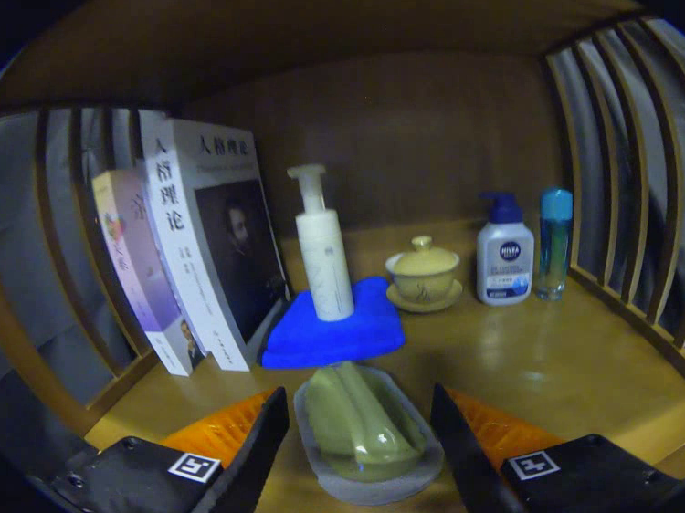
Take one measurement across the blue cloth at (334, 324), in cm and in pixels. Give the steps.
Actual size ≈ 12.9 cm
Edge pixels: (269, 339), (397, 311)
Size in pixels = √((397 − 269)² + (339 − 311)²) = 131 px
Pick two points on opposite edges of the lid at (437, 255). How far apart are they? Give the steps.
Actual size ≈ 6.1 cm
Edge pixels: (402, 255), (458, 255)
Size in pixels = 458 − 402 = 56 px
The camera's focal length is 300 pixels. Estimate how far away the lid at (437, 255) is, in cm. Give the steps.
Depth = focal length × actual size / size in pixels = 300 × 6.1 / 56 = 32.7 cm
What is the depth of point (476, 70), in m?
0.271
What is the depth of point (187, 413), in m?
0.201
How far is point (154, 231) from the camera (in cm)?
22.3
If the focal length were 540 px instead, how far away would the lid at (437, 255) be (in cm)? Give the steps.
Depth = focal length × actual size / size in pixels = 540 × 6.1 / 56 = 58.8 cm
